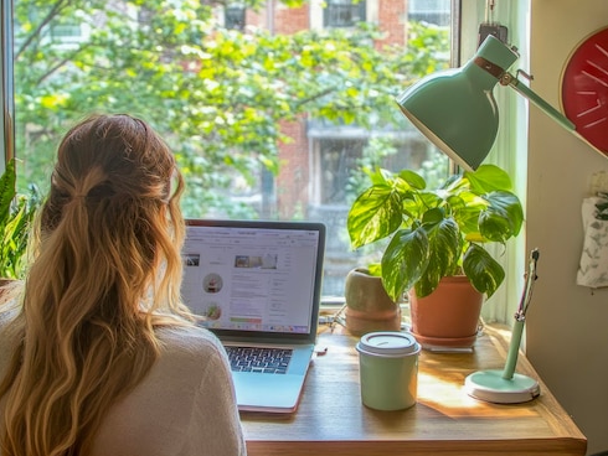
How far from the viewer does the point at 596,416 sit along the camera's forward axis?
1.73m

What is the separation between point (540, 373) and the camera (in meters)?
1.70

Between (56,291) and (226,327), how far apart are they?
67 cm

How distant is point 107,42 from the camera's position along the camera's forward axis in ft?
7.09

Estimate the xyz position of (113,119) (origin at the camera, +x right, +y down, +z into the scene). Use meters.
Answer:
(-0.25, -0.14, 1.07)

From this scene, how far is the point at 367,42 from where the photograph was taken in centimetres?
202

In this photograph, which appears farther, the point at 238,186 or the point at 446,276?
the point at 238,186

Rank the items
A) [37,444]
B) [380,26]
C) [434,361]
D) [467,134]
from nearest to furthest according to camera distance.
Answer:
[37,444] → [467,134] → [434,361] → [380,26]

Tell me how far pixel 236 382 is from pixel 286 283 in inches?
11.5

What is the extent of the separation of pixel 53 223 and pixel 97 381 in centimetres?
22

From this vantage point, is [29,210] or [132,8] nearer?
[29,210]

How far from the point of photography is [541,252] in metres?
1.67

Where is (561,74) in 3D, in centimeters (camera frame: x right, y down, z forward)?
(51, -31, 162)

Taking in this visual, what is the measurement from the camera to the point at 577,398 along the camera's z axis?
1.72 metres

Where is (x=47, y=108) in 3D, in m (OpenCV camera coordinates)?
(-0.67, -0.31, 2.11)

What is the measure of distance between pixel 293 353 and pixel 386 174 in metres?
0.43

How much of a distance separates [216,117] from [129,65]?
0.91ft

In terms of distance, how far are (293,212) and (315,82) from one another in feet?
1.13

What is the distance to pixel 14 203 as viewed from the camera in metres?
1.66

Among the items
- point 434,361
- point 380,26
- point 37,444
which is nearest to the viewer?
point 37,444

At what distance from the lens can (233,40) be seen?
2.12 m

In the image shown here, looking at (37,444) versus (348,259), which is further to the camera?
(348,259)

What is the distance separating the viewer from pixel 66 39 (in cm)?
210
